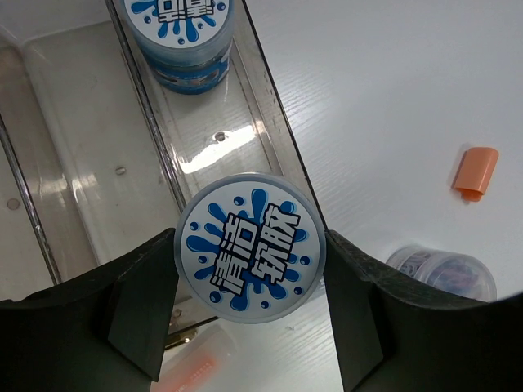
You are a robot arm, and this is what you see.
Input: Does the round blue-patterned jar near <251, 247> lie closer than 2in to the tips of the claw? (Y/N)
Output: Y
